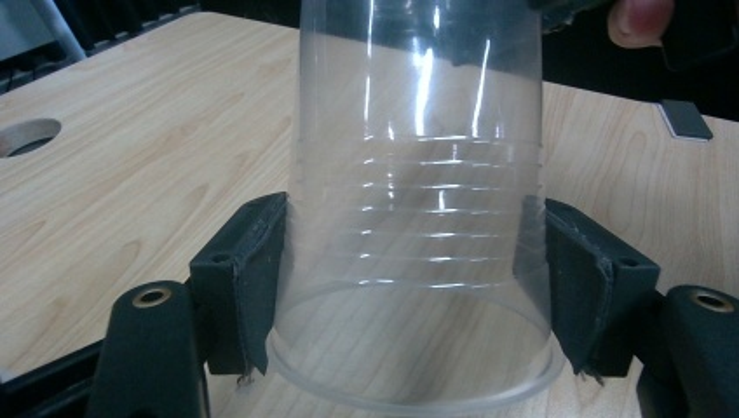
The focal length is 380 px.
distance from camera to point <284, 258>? Around 9.1 cm
